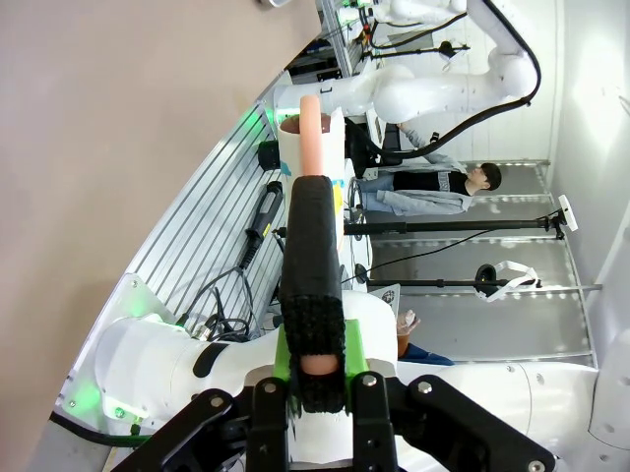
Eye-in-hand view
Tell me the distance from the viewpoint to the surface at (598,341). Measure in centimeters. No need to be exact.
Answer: Around 234 centimeters
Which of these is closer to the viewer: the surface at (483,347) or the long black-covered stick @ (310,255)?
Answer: The long black-covered stick @ (310,255)
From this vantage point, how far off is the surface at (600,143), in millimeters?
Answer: Around 2263 millimeters
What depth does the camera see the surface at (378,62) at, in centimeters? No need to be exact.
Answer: Around 250 centimeters
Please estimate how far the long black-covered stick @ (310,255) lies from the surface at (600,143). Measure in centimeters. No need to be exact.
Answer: Around 334 centimeters
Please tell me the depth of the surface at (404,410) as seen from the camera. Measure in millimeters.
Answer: Around 103 millimeters
